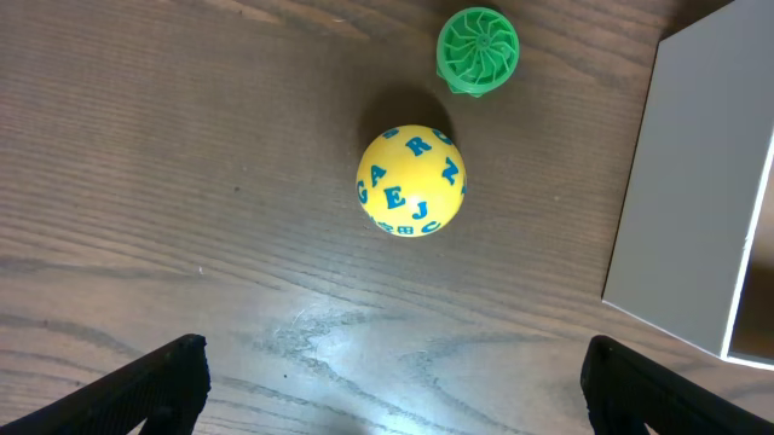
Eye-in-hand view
The tool-frame vertical offset from the gripper line to the green round toy comes out to 2.2 in up.
For alignment with the green round toy, the direction of travel is right.
From the hand's current position, the ball is to the right.
In the gripper's forward direction, the gap from the tips to the green round toy measures 7.6 in.
